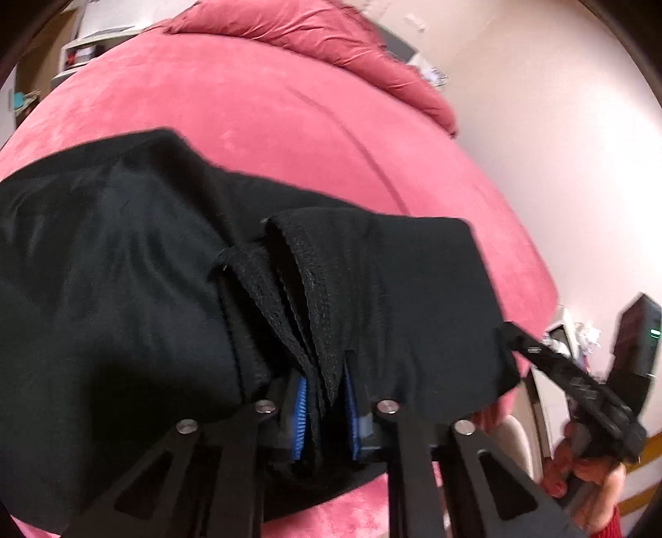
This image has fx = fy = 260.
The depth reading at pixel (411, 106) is 38.4 inches.
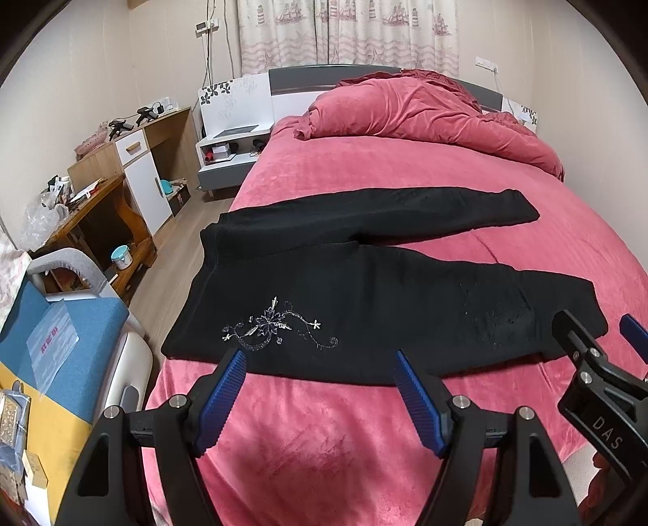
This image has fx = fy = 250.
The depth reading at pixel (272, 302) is 13.3 inches.
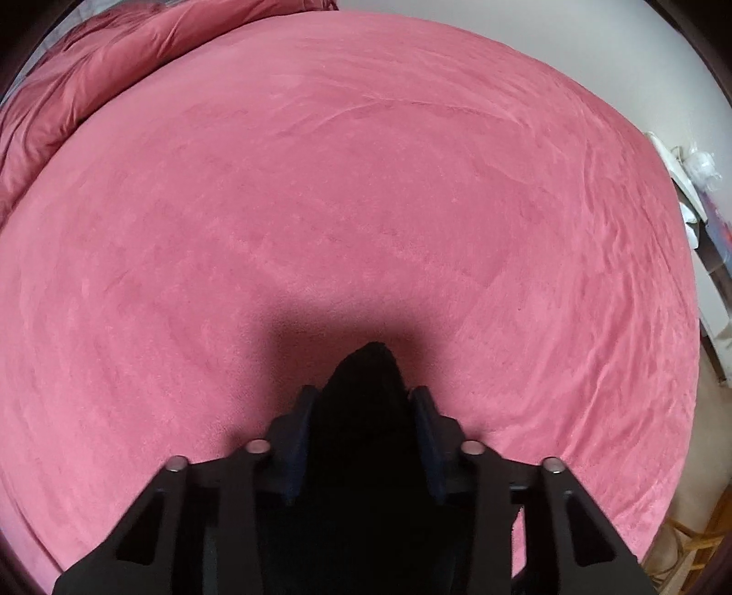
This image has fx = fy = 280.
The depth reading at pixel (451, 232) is 6.7 inches.
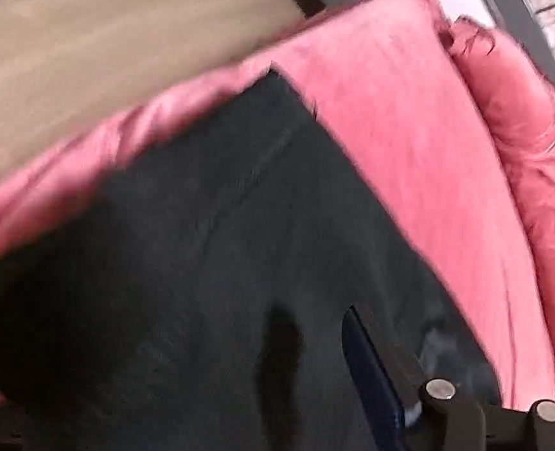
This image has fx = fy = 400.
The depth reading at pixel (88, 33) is 26.0 inches.
